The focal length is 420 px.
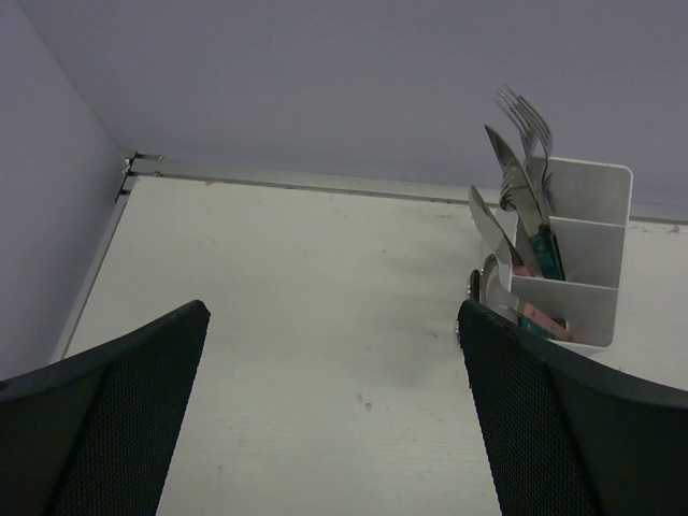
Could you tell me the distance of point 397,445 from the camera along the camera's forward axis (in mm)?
383

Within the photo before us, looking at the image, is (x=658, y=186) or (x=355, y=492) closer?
(x=355, y=492)

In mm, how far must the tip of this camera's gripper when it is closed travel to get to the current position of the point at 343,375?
277

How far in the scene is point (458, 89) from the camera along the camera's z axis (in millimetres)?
411

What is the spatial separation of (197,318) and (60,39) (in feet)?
1.389

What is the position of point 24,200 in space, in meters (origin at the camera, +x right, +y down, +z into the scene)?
(-0.319, -0.059, 0.404)

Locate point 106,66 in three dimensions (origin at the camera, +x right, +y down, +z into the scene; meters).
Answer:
(-0.254, -0.203, 0.431)

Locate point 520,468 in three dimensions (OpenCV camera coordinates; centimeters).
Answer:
(3.9, 4.7, 9.5)

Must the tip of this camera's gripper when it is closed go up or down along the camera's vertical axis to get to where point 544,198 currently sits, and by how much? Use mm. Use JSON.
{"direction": "up", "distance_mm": 81}

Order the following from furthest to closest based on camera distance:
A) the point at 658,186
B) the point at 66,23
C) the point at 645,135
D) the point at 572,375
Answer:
1. the point at 658,186
2. the point at 645,135
3. the point at 66,23
4. the point at 572,375

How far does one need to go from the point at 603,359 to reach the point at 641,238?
6.52 inches

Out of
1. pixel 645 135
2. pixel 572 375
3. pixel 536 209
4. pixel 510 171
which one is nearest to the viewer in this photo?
pixel 572 375

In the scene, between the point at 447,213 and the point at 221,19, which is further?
the point at 447,213

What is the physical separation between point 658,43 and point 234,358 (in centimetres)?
47.2

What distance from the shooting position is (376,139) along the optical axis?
0.483 metres

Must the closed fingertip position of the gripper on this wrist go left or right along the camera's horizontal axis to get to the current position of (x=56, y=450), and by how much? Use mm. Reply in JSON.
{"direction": "left", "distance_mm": 47}

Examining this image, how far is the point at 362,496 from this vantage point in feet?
1.194

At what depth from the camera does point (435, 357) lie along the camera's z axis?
0.421 meters

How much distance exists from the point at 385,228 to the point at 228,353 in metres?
0.220

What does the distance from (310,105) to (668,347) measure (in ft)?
1.481

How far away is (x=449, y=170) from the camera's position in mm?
513

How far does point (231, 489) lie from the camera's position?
0.365 meters

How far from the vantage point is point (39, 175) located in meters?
0.420

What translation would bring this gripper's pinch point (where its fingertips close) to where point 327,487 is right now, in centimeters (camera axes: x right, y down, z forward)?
(-1.2, 17.5, 21.8)

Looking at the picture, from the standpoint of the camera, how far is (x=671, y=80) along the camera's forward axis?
37.6cm

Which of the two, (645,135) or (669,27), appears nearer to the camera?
(669,27)

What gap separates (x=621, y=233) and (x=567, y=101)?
143 millimetres
